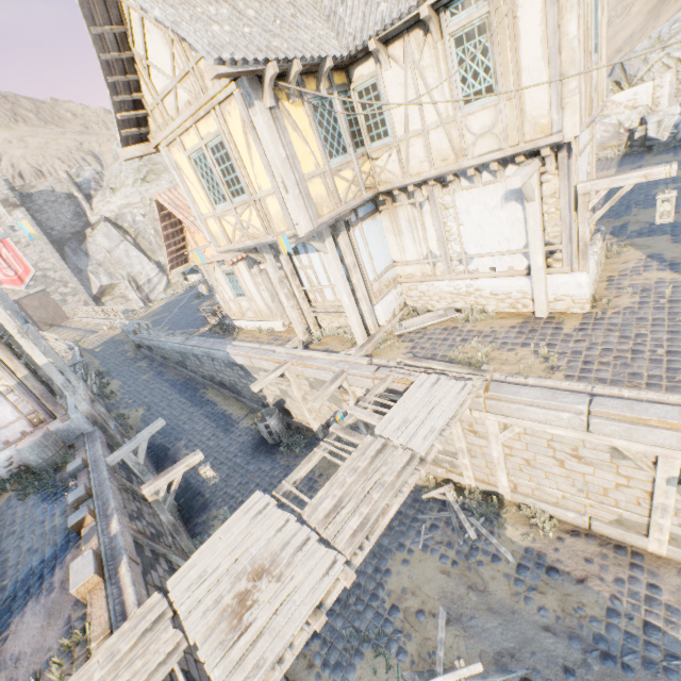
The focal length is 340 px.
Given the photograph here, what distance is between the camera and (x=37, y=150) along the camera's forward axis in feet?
217

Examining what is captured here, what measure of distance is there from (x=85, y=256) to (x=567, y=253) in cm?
4947

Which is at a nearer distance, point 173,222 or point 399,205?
point 399,205

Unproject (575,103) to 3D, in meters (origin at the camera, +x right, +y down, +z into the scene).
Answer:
(4.27, -4.31, 6.20)

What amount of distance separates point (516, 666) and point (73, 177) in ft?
191

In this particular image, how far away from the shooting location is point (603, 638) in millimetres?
5887

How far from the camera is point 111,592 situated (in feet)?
19.9

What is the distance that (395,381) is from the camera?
8.56 meters

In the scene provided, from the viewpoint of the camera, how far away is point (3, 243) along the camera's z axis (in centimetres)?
3456

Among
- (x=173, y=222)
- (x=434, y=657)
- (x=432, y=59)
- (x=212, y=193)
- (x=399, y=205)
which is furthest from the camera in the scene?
(x=173, y=222)

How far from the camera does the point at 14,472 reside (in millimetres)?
10766

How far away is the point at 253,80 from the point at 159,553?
35.6 feet

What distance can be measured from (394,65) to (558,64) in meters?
3.27

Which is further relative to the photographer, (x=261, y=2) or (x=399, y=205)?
(x=399, y=205)

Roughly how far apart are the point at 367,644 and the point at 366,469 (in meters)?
3.93

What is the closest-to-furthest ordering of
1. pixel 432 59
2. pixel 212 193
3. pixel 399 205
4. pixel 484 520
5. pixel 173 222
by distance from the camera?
1. pixel 432 59
2. pixel 484 520
3. pixel 212 193
4. pixel 399 205
5. pixel 173 222

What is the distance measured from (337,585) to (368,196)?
844cm

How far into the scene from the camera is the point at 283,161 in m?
7.03

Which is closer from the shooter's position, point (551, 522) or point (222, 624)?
point (222, 624)

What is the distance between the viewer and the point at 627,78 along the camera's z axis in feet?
65.2

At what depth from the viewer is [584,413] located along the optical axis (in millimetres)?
5949

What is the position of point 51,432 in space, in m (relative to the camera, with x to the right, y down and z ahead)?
(-9.15, 2.92, 10.79)

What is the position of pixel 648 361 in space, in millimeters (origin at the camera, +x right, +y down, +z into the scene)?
(5831, 393, 6445)
